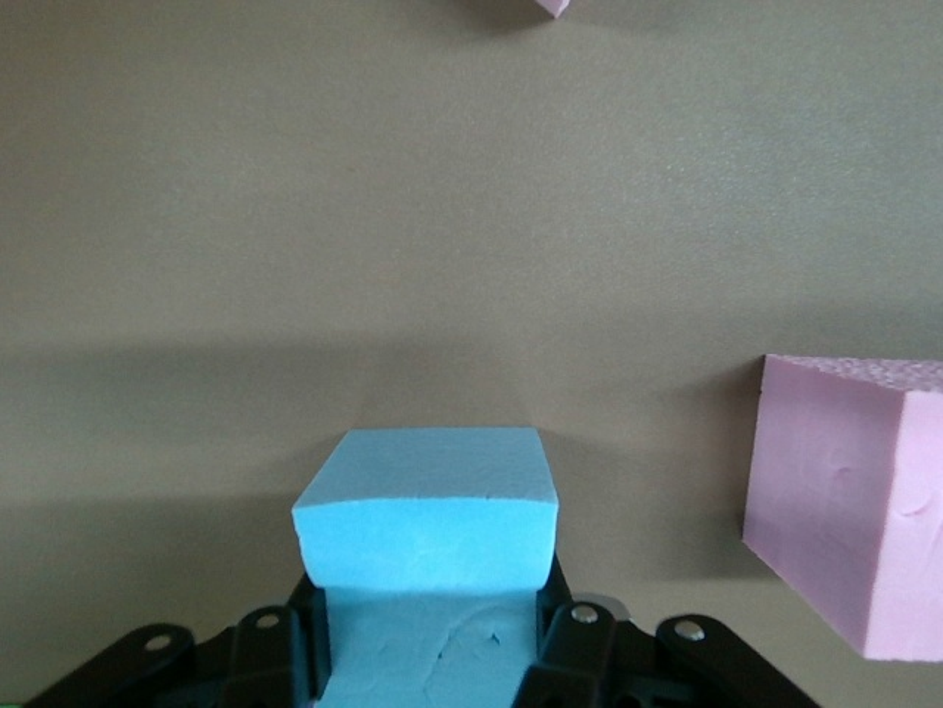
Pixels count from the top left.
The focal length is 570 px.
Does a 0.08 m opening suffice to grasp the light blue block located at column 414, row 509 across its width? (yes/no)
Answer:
yes
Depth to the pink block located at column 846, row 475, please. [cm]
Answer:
Depth: 13.5 cm.
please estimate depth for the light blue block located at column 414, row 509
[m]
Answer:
Its depth is about 0.119 m.
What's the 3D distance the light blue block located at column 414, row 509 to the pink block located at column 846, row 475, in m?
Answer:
They're about 0.103 m apart.
